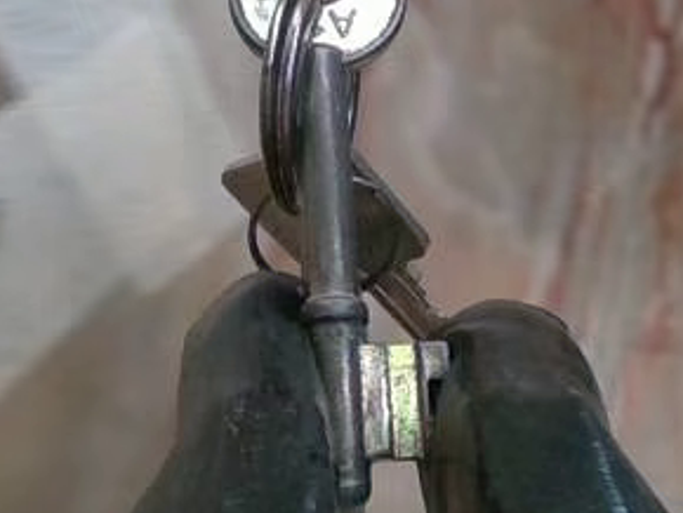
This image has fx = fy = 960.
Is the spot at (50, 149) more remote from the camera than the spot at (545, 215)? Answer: No.
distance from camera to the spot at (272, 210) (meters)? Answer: 0.118 m.
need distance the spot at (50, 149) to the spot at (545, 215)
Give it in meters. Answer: 0.226 m.
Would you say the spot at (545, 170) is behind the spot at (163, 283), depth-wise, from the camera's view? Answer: Yes.
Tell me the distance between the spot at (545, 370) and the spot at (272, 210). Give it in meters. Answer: 0.048 m.
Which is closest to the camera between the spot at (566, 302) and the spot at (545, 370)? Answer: The spot at (545, 370).
